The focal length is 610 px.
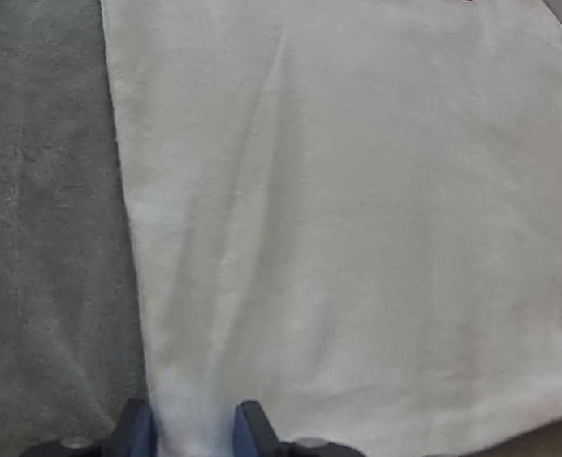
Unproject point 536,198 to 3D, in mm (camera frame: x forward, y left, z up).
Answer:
(284, -128, 17)

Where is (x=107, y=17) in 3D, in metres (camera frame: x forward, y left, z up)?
(0.216, 0.064, 0.081)

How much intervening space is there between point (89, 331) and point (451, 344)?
0.410ft

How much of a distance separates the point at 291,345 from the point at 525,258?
130 millimetres

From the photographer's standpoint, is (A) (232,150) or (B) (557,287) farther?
(B) (557,287)

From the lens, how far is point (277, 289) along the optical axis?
0.624 ft

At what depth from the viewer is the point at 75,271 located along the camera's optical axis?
0.165 metres

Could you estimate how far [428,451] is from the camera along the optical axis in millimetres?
181

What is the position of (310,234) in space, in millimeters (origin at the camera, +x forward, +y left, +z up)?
(206, -10, -2)

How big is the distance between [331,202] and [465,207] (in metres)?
0.069

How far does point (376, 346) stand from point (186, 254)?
6.9 cm

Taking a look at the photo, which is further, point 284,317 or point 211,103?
point 211,103

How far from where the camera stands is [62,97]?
19.3cm

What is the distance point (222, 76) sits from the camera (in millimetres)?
226

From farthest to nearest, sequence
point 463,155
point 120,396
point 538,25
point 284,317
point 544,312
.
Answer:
point 538,25
point 463,155
point 544,312
point 284,317
point 120,396

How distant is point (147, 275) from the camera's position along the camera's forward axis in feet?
0.563

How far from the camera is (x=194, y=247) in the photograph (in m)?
0.184

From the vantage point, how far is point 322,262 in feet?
0.665

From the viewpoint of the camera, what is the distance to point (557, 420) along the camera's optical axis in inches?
8.31

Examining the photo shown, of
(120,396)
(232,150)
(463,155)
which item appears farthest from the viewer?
(463,155)

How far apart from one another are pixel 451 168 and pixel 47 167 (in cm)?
16.9

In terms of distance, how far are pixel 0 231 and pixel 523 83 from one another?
302 millimetres

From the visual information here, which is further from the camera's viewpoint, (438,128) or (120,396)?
(438,128)
